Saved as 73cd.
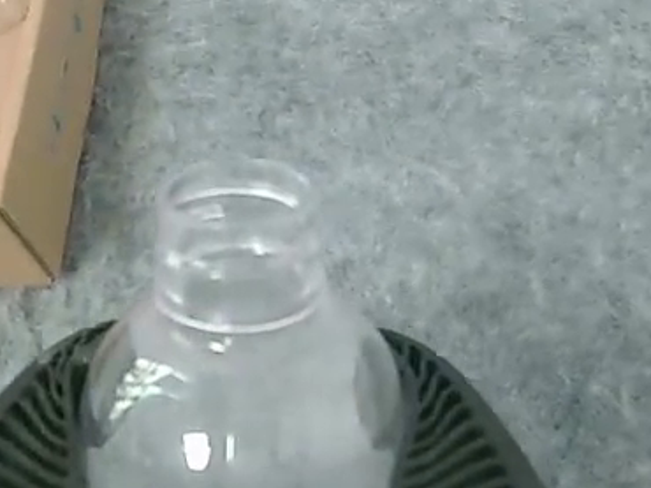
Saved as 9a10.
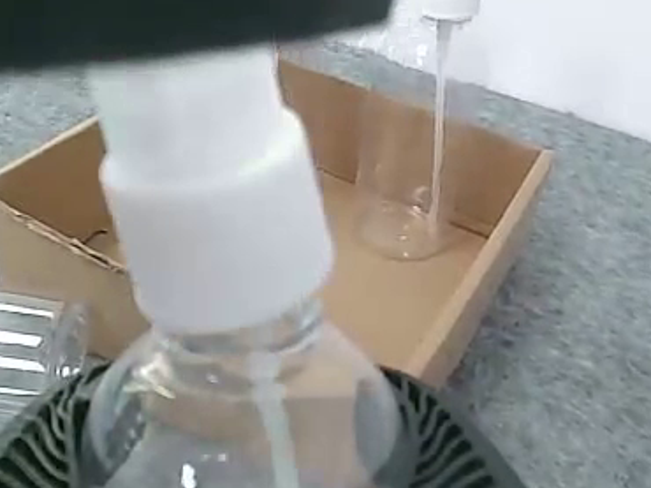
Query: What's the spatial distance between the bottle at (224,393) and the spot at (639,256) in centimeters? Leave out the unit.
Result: 31.6
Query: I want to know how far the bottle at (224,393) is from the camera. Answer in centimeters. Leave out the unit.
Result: 9.3
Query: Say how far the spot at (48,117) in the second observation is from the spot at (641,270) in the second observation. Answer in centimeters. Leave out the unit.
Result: 30.1
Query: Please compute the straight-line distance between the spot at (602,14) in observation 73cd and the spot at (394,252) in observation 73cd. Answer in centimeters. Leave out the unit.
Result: 13.3
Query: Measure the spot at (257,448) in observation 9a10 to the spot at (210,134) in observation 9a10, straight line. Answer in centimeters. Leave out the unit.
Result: 3.8
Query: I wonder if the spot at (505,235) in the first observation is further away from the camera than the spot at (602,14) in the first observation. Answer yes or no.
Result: no
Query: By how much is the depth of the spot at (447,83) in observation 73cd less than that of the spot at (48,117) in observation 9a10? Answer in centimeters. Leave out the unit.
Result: 10.9
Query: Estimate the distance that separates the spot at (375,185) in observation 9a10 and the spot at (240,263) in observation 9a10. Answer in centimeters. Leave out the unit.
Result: 28.9
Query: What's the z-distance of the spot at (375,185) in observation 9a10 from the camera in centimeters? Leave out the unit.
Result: 37.2
